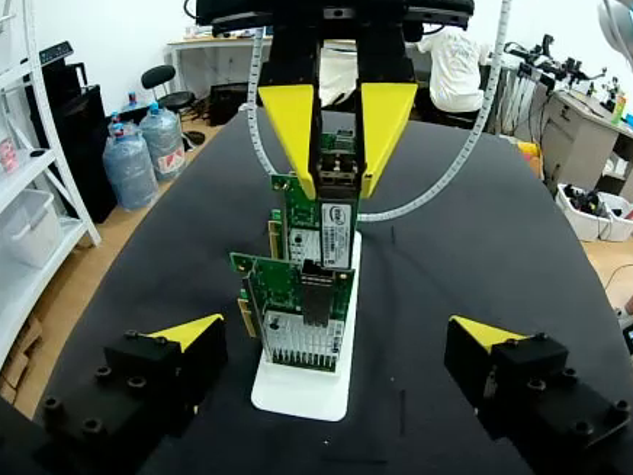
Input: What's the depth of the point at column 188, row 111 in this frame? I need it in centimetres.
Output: Maybe 261.4 centimetres.
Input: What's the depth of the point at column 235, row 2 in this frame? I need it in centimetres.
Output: Maybe 12.0 centimetres.
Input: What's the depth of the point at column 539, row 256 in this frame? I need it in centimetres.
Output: Maybe 35.6 centimetres.
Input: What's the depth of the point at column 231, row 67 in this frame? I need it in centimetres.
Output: Maybe 265.4 centimetres.
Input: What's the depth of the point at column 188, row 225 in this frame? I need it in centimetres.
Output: Maybe 38.8 centimetres.
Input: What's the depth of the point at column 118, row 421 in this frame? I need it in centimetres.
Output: Maybe 4.5 centimetres.
